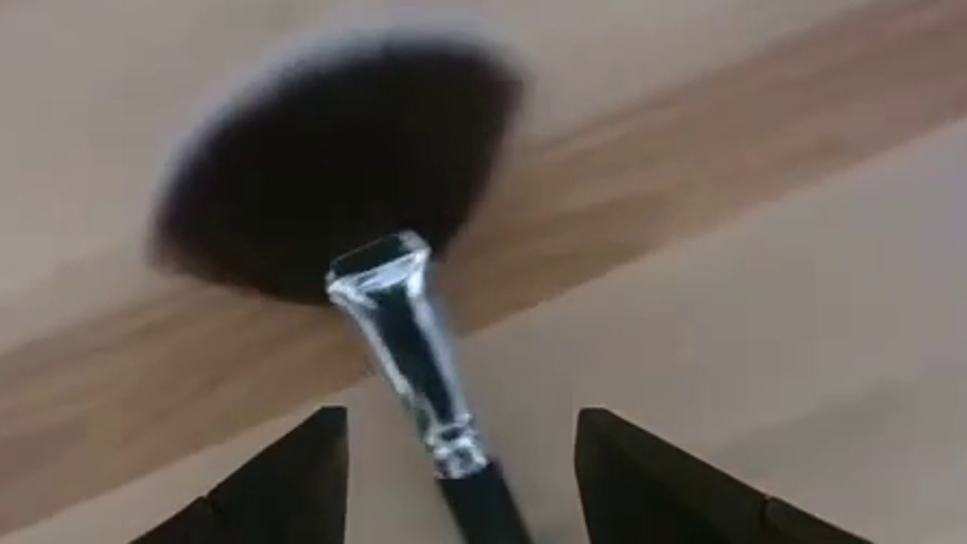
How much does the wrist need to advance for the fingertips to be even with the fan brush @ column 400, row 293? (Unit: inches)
It's 1.0 inches.
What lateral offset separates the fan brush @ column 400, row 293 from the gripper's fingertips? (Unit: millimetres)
11 millimetres left, approximately.
